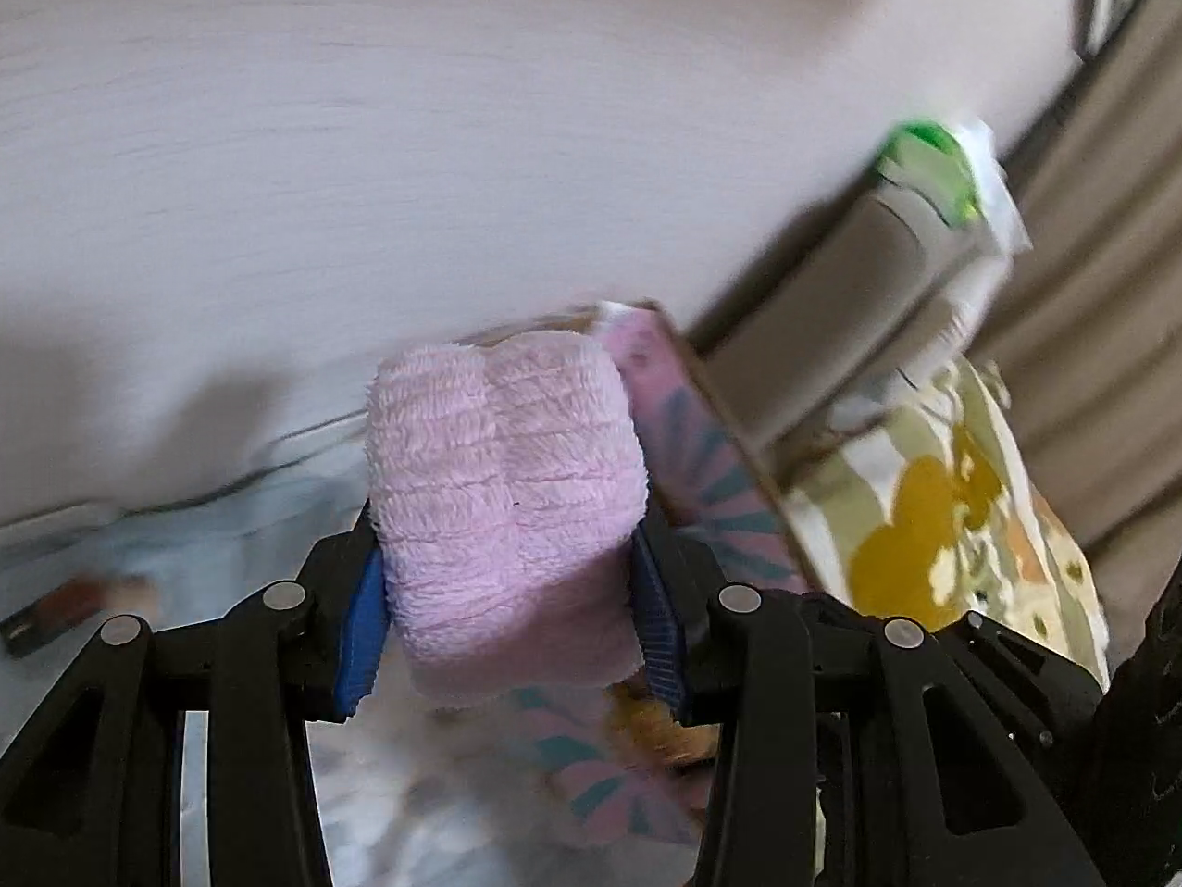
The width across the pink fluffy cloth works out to 49 millimetres.
